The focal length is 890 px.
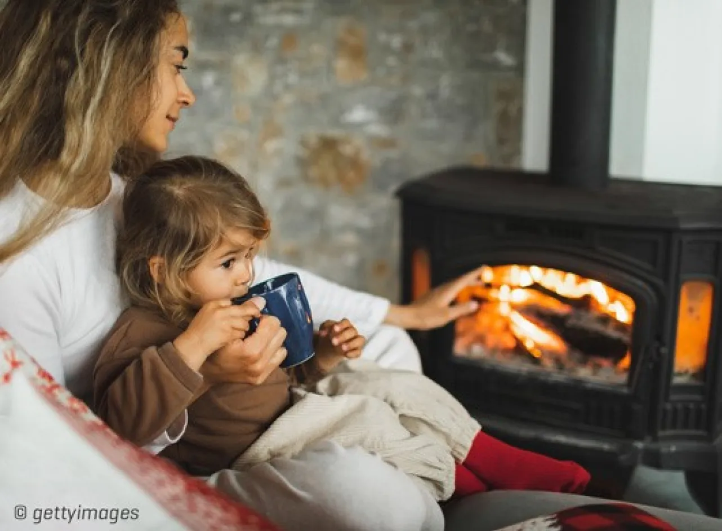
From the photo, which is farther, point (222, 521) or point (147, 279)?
point (147, 279)

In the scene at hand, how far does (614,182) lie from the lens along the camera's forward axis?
7.24ft

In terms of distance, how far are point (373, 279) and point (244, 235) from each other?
1.66 metres

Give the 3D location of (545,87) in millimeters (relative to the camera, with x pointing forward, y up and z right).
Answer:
(2346, 470, 486)

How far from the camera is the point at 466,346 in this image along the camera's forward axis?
228cm

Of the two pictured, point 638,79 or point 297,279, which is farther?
point 638,79

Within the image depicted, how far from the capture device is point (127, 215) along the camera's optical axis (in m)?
1.30

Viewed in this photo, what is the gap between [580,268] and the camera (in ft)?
6.57

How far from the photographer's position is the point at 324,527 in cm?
107

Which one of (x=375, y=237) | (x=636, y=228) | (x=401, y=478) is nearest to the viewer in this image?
(x=401, y=478)

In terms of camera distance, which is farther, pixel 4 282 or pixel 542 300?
pixel 542 300

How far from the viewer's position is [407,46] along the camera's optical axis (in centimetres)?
268

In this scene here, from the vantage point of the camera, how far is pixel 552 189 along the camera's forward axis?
2.13 meters

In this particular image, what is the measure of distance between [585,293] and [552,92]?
0.49m

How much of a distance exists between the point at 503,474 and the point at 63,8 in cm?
93

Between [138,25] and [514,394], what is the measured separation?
52.6 inches

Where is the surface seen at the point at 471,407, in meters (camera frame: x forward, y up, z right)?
(2.25, -0.36, 0.28)

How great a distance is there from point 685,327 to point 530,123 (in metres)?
0.70

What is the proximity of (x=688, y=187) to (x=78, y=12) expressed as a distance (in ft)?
4.98

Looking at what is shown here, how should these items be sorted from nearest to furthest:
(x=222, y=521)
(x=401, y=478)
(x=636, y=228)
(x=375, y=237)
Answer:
(x=222, y=521)
(x=401, y=478)
(x=636, y=228)
(x=375, y=237)

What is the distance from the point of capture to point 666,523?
86cm

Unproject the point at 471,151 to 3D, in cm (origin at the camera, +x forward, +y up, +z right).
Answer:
(271, 35, 33)

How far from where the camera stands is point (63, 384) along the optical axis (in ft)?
4.12
